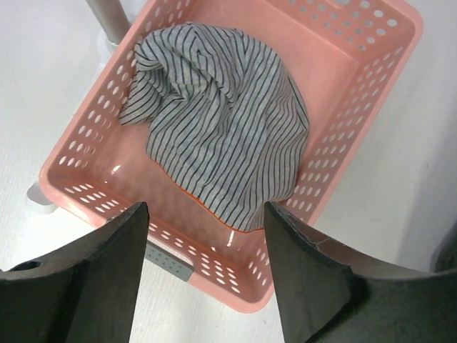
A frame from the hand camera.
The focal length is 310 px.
> Left or right: which way does the pink basket at pixel (343, 41) travel to reach the grey striped brief in this shot?
Left
> in the picture, is the pink basket at pixel (343, 41) down or up relative to the grey striped brief?
Up
